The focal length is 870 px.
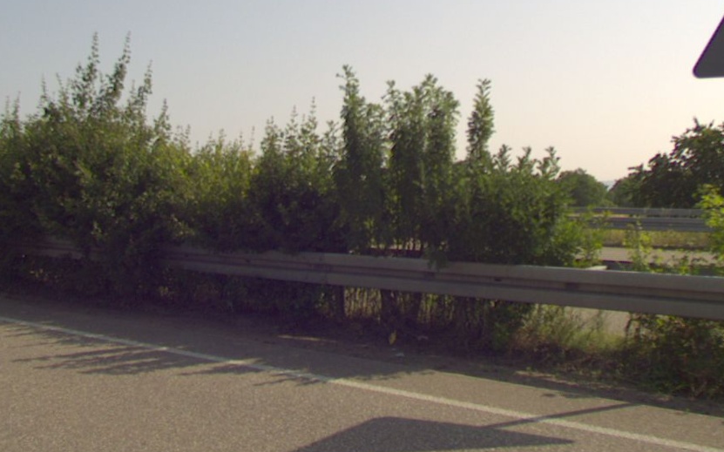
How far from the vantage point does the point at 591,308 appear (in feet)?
23.9

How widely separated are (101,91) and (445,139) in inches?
223

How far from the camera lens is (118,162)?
9757mm

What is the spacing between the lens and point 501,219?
284 inches

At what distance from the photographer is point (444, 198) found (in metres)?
7.86

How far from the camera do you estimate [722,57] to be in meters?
6.52

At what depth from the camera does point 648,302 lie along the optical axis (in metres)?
6.66

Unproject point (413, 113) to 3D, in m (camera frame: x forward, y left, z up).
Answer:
(7.89, -0.46, 0.99)

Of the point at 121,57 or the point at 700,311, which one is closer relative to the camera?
the point at 700,311

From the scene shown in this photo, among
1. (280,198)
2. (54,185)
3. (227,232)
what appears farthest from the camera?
(54,185)

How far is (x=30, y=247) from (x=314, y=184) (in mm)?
5192

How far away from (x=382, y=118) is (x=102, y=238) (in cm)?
383

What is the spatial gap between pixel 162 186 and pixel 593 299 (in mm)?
5019

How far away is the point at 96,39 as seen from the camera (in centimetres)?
1184

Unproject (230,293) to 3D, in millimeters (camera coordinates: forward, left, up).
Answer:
(9725, 1488, -735)

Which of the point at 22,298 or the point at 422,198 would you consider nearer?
the point at 422,198

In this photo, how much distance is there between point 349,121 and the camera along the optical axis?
842cm

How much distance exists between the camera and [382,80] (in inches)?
326

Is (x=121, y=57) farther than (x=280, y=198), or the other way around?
(x=121, y=57)

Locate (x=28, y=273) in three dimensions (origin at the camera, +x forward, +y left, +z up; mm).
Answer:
(11595, 4546, -638)

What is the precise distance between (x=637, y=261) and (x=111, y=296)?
6.51m

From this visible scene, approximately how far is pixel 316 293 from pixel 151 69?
17.9 ft

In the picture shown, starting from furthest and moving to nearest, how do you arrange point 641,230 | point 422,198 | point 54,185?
point 54,185, point 422,198, point 641,230
